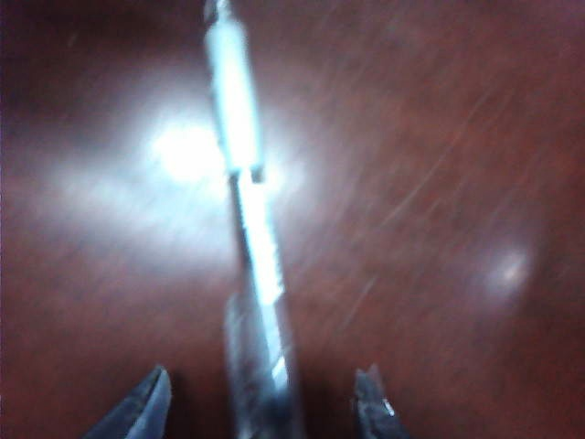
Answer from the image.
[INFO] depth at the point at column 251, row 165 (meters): 0.111
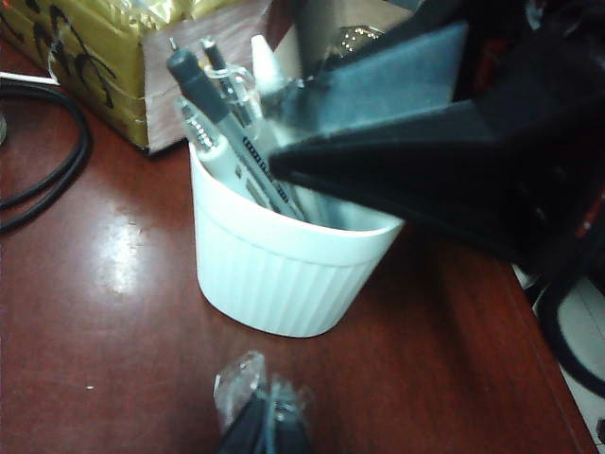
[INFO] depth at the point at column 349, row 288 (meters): 0.180
